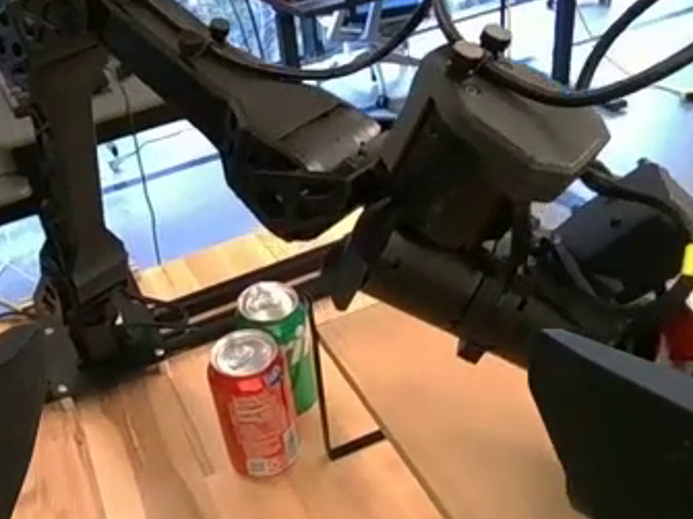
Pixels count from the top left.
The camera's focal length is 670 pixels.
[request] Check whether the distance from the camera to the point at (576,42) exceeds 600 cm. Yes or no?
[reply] no
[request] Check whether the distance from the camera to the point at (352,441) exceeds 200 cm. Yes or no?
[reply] no
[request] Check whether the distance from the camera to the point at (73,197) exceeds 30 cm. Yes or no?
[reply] yes
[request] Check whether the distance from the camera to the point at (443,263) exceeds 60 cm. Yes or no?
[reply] no
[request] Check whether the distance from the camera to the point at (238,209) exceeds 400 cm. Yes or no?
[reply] no
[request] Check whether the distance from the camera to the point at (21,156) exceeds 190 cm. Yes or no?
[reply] no
